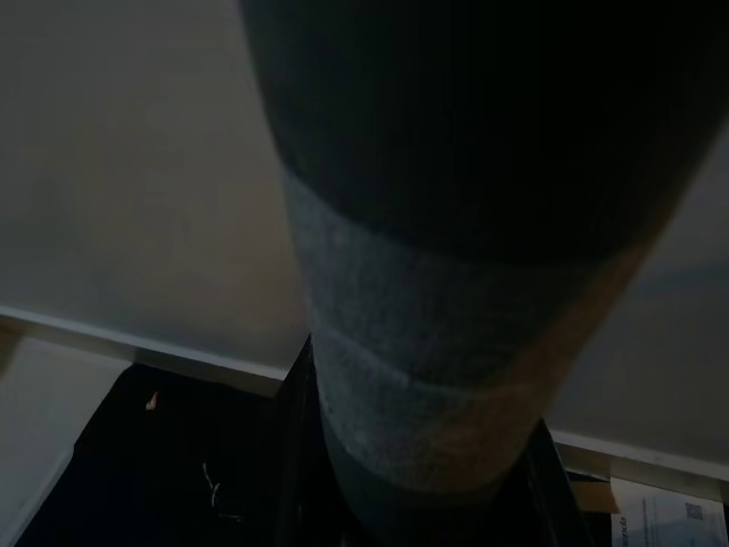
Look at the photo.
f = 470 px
is the spot at <633, 458> more distant from the lens than the spot at <341, 478>
Answer: Yes
is the spot at <657, 473> more distant from the lens than the spot at <491, 152>
Answer: Yes
What distance separates the spot at <502, 261> from the camera? [mm] Digits only.
Answer: 45
What depth would a depth sensor at the camera report for the spot at <417, 121>? [mm] Digits only.
Answer: 40
Not the pixel distance, the real one: how far is the spot at <491, 152> from the spot at <423, 333>? [mm] Digits only.
Answer: 22
dist the spot at <341, 478> to the spot at <657, 473>? [mm] Digits only.
Answer: 698
Give me the depth of the spot at <423, 333>. [mm] Digits only.
Answer: 53
The spot at <417, 121> to the spot at <633, 458>, how far? [mm] Digits only.
Answer: 704
